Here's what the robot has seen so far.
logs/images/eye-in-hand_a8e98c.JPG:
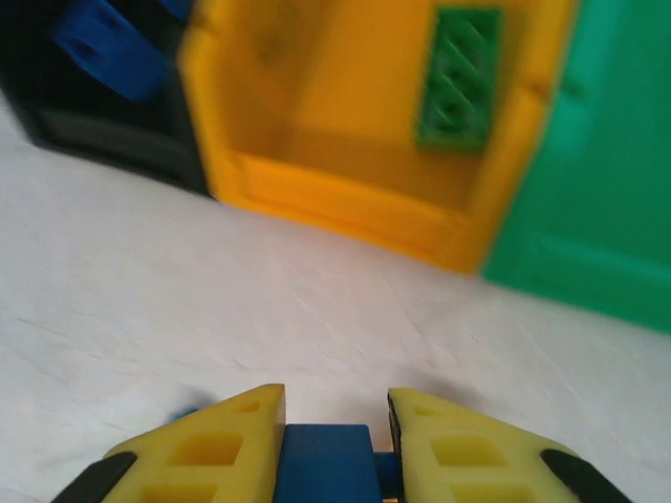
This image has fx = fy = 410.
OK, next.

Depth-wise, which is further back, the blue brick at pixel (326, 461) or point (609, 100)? point (609, 100)
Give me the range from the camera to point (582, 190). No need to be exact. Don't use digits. eighteen centimetres
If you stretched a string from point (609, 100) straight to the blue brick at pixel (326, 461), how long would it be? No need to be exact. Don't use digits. twenty centimetres
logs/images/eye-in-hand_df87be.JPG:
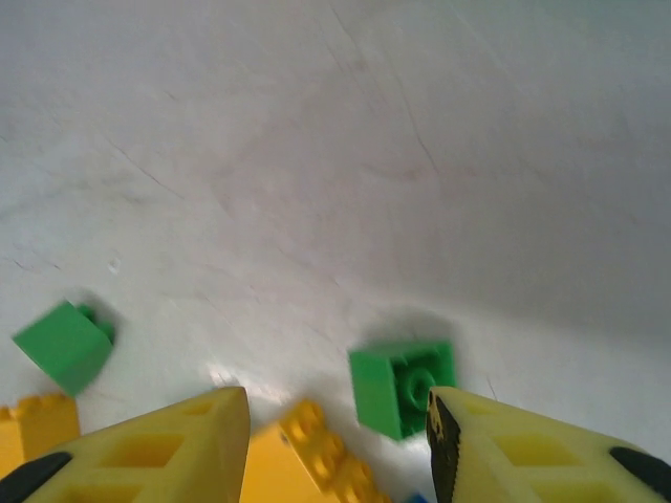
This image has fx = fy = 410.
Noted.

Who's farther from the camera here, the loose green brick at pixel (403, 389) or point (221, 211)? point (221, 211)
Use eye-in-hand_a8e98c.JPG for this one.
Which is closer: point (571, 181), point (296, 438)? point (296, 438)
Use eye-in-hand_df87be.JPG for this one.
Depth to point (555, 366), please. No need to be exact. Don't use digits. sixteen centimetres
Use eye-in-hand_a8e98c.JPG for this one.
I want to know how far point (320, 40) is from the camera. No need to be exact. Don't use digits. twenty-two centimetres
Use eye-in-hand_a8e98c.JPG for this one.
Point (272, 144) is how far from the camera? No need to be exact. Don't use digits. twenty-one centimetres
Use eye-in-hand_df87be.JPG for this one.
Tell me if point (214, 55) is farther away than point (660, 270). yes
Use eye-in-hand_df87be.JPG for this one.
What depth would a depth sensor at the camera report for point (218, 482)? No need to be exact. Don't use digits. seven centimetres
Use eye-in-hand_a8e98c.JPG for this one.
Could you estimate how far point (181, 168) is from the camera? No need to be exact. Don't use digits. nineteen centimetres
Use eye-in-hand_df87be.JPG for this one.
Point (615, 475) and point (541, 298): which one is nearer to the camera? point (615, 475)
